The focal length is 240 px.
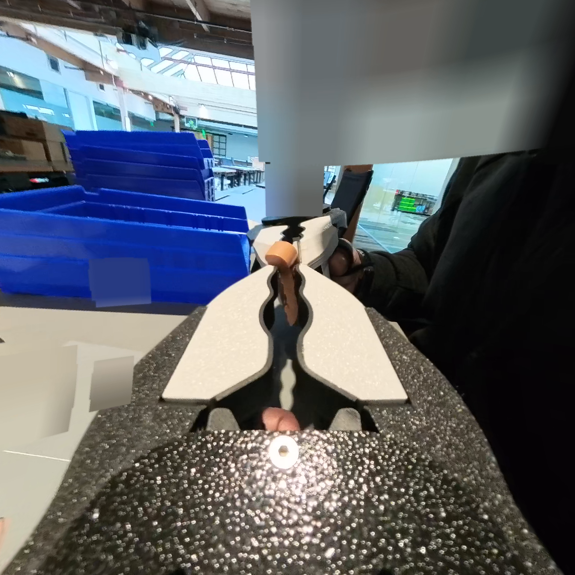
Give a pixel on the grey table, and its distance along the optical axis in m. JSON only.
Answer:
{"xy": [62, 326], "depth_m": 0.246}

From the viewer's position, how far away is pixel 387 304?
348mm

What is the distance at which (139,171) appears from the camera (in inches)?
22.21

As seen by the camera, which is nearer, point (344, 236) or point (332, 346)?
point (332, 346)

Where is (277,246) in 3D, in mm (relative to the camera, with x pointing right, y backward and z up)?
(-6, -138, 24)

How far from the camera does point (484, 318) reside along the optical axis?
0.206 metres

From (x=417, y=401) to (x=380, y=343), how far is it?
0.067 ft

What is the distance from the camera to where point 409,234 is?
13.158 ft

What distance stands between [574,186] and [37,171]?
2258 millimetres

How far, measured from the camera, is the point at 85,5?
4290mm

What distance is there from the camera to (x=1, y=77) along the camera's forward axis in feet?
14.639

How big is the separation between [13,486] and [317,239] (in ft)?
0.721

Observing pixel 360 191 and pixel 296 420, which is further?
pixel 360 191

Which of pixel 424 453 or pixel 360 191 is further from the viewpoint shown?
pixel 360 191

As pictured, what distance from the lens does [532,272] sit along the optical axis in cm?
17.4

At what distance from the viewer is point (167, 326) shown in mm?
271

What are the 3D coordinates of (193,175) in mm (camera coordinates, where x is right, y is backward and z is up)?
(-228, -586, 271)

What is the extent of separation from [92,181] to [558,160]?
775mm
